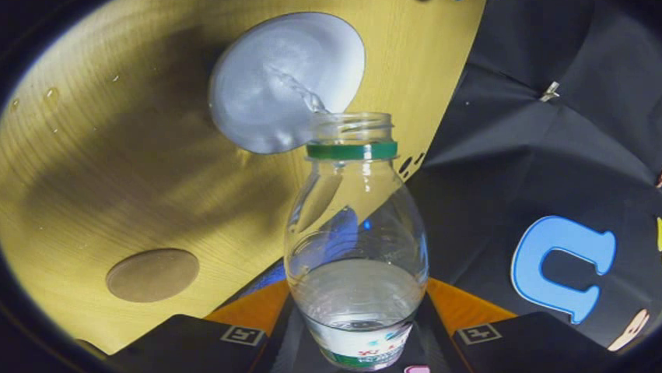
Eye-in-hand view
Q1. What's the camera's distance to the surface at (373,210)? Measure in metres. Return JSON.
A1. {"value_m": 0.094}

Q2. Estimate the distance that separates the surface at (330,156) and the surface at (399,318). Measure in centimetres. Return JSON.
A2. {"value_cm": 8.4}

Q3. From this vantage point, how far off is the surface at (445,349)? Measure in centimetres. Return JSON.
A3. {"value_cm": 6.9}

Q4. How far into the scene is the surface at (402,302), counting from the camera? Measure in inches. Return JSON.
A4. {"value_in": 3.8}

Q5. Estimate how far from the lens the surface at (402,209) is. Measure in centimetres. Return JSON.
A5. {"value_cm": 9.7}

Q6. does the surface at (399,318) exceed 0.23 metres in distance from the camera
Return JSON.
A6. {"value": false}

